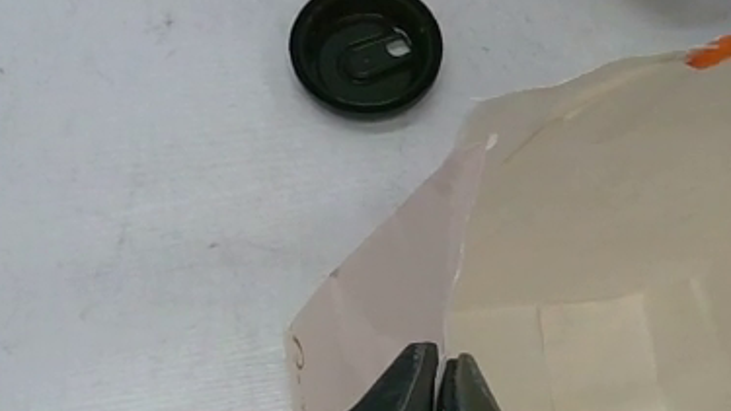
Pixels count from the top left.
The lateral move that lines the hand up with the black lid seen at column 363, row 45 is 6.3 centimeters to the left.
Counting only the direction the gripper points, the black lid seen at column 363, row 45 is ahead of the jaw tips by 32.6 centimeters.
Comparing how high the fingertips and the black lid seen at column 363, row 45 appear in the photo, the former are lower.
